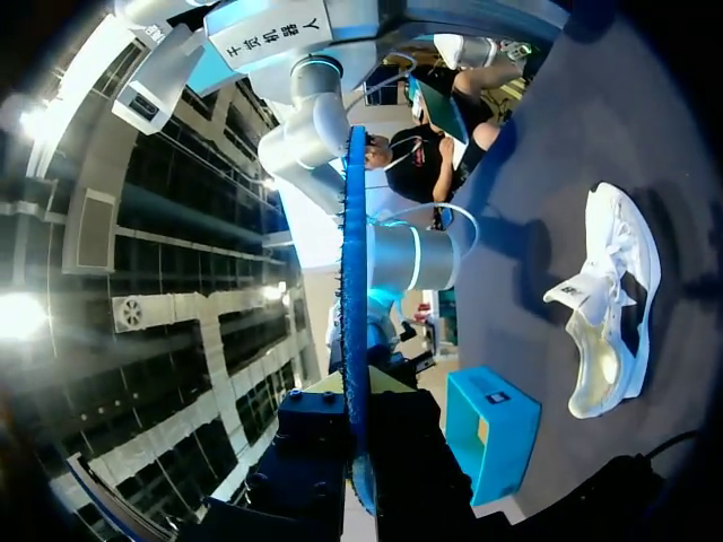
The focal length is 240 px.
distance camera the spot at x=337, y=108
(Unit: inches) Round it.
15 in, roughly.
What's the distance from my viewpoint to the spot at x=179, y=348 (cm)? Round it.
332 cm from the camera.
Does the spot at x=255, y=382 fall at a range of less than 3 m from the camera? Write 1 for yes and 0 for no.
0
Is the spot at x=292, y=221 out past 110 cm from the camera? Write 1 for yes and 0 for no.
1
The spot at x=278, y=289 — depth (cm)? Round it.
I'd estimate 665 cm.
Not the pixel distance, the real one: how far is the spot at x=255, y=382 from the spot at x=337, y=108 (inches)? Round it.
My estimate is 247 in.
